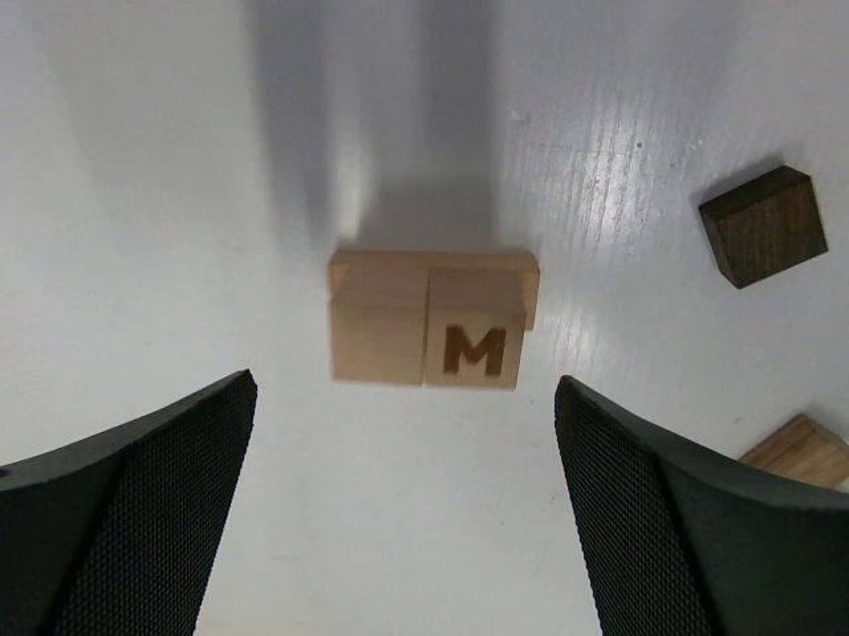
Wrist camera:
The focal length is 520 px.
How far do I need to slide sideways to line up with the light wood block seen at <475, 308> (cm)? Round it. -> Right: 2 cm
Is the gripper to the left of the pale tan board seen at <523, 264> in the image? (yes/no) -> Yes
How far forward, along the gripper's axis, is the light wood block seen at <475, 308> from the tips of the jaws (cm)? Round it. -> About 2 cm
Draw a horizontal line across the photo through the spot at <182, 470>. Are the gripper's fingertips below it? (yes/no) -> No
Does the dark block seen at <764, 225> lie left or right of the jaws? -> Right
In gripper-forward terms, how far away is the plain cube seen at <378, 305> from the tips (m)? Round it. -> About 0.02 m
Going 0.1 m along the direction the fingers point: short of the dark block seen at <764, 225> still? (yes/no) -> No
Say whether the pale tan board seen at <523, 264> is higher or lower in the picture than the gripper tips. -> Higher
